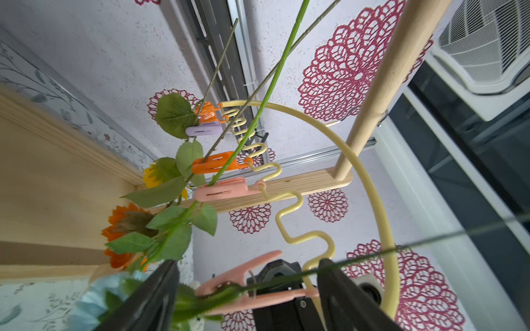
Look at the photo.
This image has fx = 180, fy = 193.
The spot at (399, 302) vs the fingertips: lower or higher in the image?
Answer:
lower
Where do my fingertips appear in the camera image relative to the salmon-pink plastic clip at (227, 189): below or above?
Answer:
below
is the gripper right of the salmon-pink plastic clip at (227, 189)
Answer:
yes
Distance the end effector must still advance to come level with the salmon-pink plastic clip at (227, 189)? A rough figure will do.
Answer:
11 centimetres
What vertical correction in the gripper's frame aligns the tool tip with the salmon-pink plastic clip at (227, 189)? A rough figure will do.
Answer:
3 centimetres down
